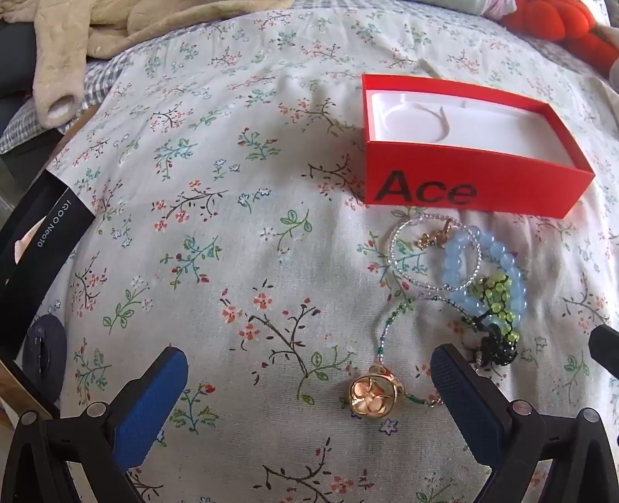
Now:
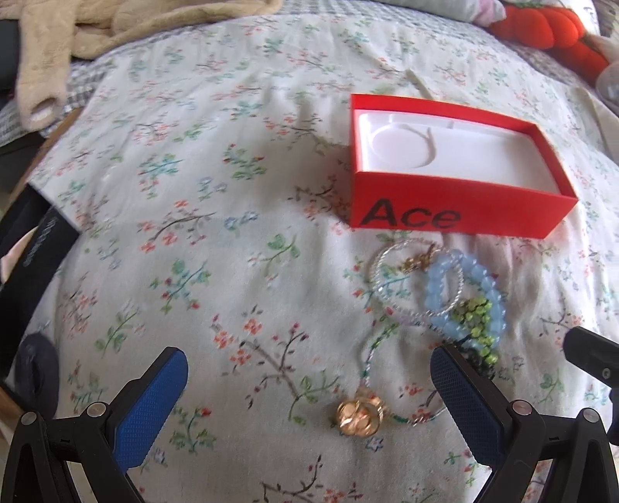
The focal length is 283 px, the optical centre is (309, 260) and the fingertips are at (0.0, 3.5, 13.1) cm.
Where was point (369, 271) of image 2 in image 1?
[383, 246]
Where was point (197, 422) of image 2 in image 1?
[200, 399]
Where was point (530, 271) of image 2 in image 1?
[550, 249]
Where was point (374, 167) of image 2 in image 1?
[386, 139]
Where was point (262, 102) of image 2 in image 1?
[276, 90]
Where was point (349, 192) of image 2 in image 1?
[363, 170]
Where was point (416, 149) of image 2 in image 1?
[429, 127]
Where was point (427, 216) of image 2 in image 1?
[442, 191]
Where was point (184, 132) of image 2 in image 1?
[199, 119]
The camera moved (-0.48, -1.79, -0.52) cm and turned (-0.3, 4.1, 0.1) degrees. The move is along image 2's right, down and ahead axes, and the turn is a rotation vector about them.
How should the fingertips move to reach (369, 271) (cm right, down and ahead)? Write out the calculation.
Match in image 1: (383, 246)
Lens distortion: small
Without the rotation = (383, 246) rotated by (0.3, -4.1, -0.1) degrees = (362, 245)
Disparity in y = 245 - 271 = -26 px
Pixels from centre = 245 - 260 = -15 px
Depth = (focal length * move down - pixels from centre * move ahead) / disparity = (283 * (-1.79) - (-15) * (-0.52)) / (-26) = (-506.57 - 7.8) / (-26) = -514.37 / (-26) = 19.8 cm
Right of the camera = (x - centre x) * depth / focal length = (369 - 309) * 19.8 / 283 = 4.2 cm
Down from the camera = (y - centre y) * depth / focal length = (271 - 260) * 19.8 / 283 = 0.8 cm
From the fingertips = (right, down, depth) - fingertips = (4.2, 0.8, 19.8) - (0.0, 3.5, 13.1) = (4.2, -2.7, 6.7) cm
Between the fingers? no
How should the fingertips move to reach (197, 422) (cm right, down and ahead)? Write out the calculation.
Match in image 1: (200, 399)
Lens distortion: too large to triangulate
Depth by eye: about 13.8 cm
Right of the camera: about -6.7 cm
Down from the camera: about 9.6 cm
From the fingertips = (right, down, depth) - fingertips = (-6.7, 9.6, 13.8) - (0.0, 3.5, 13.1) = (-6.7, 6.1, 0.7) cm
Between the fingers? no
